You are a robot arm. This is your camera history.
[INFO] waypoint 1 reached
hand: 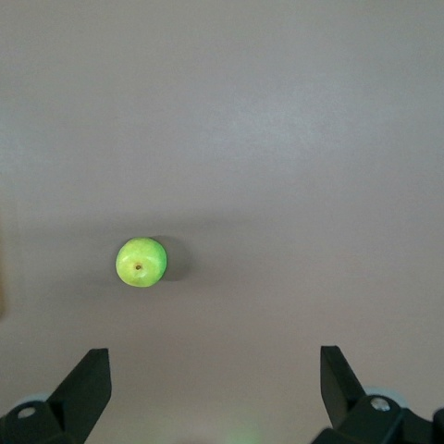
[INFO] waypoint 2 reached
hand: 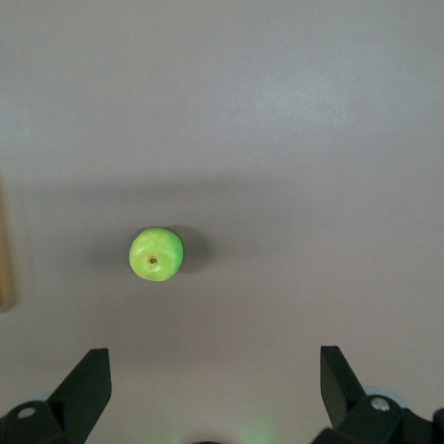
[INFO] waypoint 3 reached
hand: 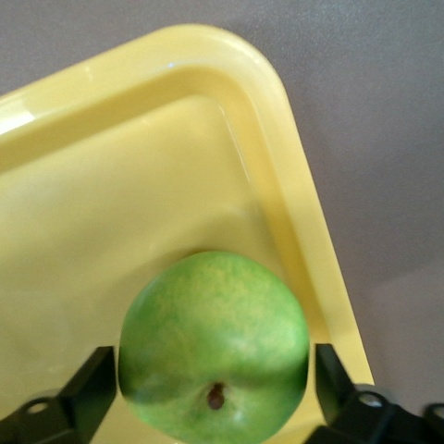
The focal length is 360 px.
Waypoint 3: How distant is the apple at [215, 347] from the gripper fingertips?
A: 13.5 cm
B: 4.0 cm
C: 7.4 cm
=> B: 4.0 cm
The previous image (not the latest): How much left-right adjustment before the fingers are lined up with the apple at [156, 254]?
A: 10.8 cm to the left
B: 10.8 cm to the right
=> A: 10.8 cm to the left
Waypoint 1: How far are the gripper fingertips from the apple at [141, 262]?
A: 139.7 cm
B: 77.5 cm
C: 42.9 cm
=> C: 42.9 cm
